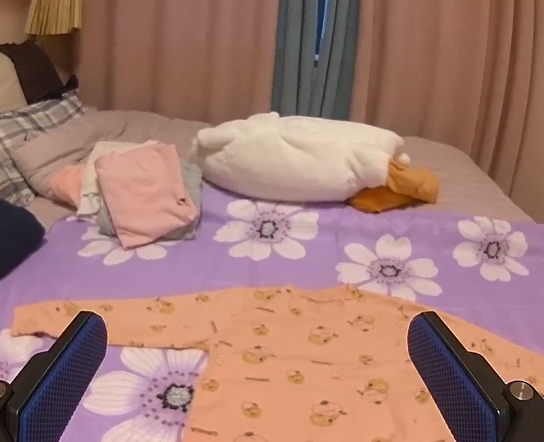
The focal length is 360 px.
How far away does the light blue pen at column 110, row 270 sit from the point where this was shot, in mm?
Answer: not visible
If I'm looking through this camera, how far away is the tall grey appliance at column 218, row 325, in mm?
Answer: no tall grey appliance in this image
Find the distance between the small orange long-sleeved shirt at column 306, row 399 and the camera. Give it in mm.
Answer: about 435 mm
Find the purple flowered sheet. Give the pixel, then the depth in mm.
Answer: column 306, row 243, 824 mm
